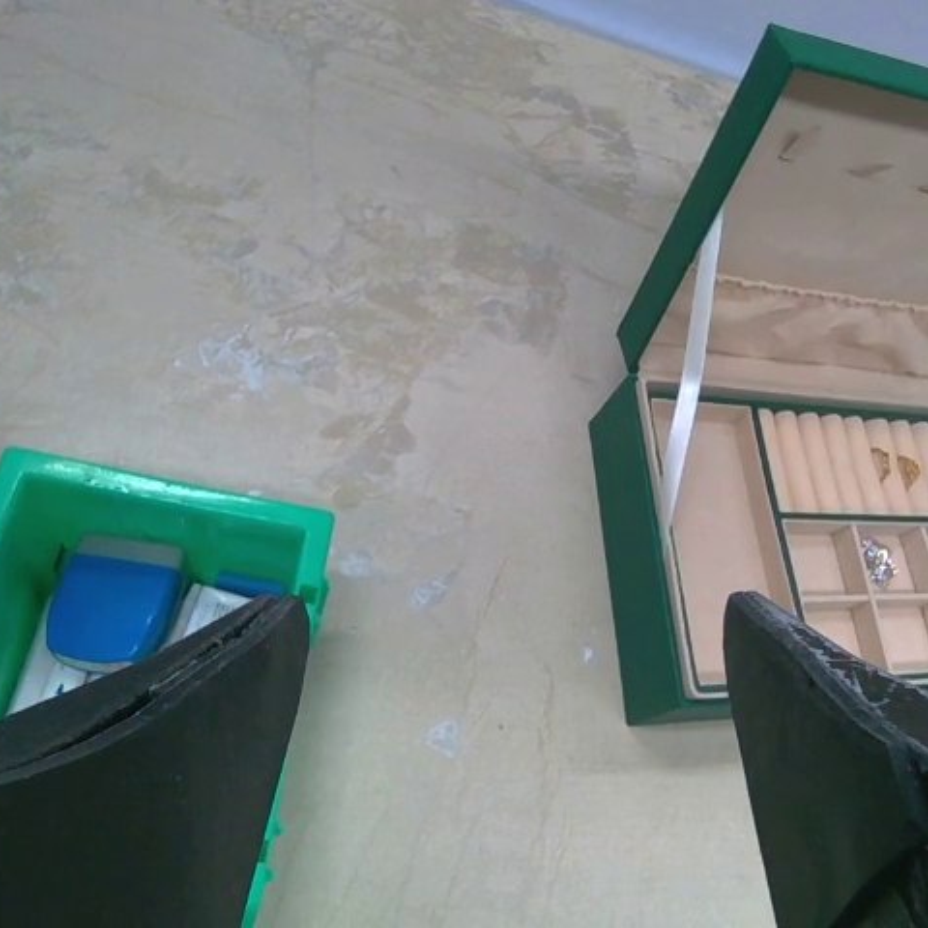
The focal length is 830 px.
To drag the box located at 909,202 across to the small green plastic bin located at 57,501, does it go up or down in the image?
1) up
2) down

2

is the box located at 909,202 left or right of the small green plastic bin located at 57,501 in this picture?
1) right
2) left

1

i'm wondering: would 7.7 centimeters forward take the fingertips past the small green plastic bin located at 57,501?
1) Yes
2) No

2

